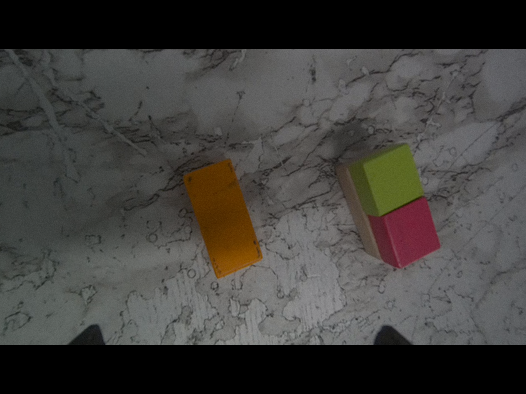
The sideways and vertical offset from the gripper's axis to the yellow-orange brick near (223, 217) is 0.007 m left and 0.001 m up.
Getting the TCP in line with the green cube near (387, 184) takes 0.083 m right and 0.018 m up.
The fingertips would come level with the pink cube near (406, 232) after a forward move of 0.066 m.
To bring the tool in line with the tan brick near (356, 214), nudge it right.
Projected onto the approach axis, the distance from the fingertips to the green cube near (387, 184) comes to 0.075 m.
